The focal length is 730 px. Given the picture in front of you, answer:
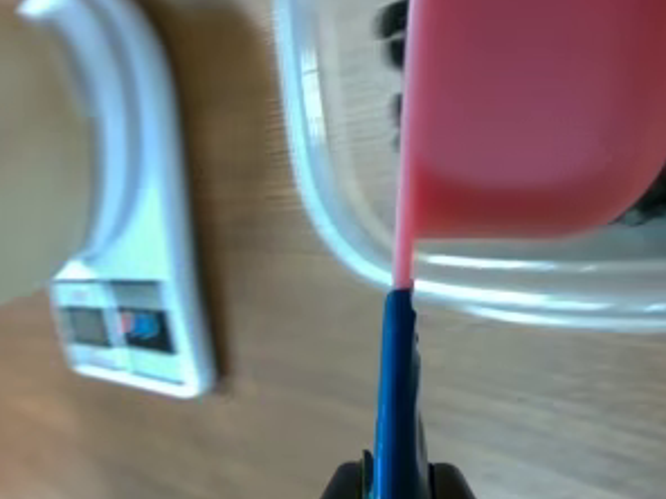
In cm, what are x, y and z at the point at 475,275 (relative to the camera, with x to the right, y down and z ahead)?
(3.2, 0.6, 15.9)

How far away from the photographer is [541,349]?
0.23m

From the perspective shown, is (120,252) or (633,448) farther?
(120,252)

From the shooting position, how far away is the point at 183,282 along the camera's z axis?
0.36 meters

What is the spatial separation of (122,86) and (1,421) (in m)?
0.43

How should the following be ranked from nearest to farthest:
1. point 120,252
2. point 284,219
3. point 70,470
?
1. point 284,219
2. point 120,252
3. point 70,470

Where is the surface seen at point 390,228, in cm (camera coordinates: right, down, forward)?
(1.5, -0.5, 18.2)

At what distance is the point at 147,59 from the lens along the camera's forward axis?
1.179 feet

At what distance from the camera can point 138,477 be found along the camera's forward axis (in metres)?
0.47

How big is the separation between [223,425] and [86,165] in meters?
0.15

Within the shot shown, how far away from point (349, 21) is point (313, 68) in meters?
0.02

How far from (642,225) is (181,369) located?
0.848 feet

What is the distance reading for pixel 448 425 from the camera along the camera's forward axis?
265 millimetres

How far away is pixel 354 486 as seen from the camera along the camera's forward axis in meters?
0.08

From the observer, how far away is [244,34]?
0.33 m

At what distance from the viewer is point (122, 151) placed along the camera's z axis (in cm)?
35.5

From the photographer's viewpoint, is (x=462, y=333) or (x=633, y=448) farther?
(x=462, y=333)

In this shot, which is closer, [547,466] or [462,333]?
[547,466]

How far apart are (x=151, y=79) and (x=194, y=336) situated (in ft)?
0.41

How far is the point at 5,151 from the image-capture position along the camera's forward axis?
31.2 centimetres

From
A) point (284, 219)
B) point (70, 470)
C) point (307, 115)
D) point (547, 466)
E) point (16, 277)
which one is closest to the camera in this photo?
point (307, 115)

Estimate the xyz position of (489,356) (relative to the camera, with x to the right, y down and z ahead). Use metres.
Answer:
(0.054, 0.036, 0.246)

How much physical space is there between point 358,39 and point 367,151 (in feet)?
0.10
